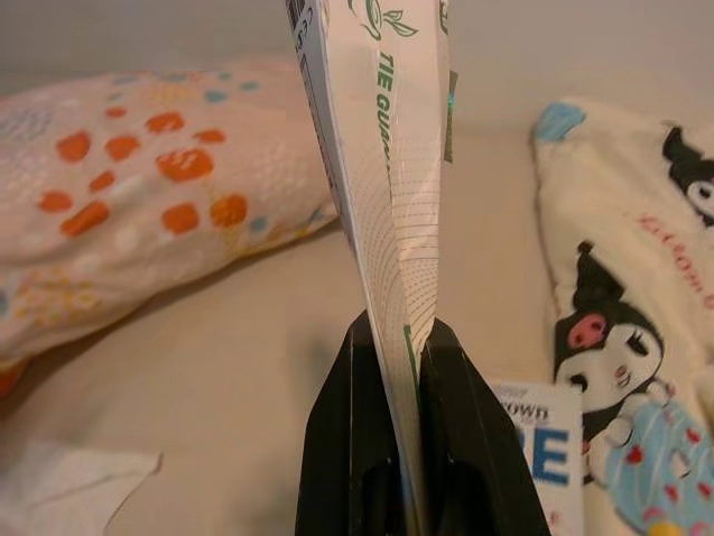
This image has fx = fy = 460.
[request] Which is further off, the spot at x=543, y=464 or the spot at x=536, y=340?
[reply] the spot at x=536, y=340
[request] Which is further off, the spot at x=669, y=348 or the spot at x=390, y=98?
[reply] the spot at x=669, y=348
[request] Which is further off, the spot at x=415, y=162 or the spot at x=490, y=416?
[reply] the spot at x=415, y=162
[request] Estimate the camera's range to the spot at x=416, y=66. Measure in metres.
[reply] approximately 0.120 m
